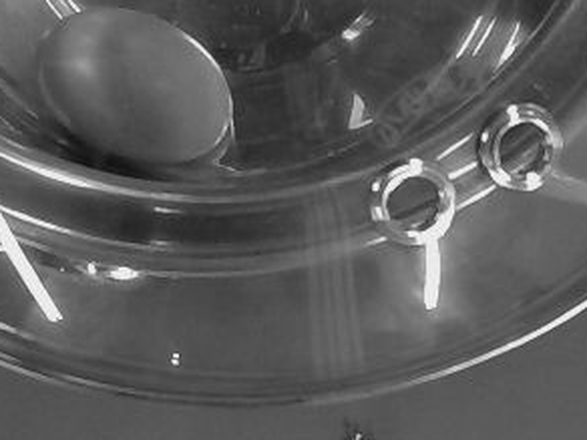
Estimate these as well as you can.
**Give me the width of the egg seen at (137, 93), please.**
42 mm

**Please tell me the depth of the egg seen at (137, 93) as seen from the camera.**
260 mm

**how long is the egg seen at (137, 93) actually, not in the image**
59 mm

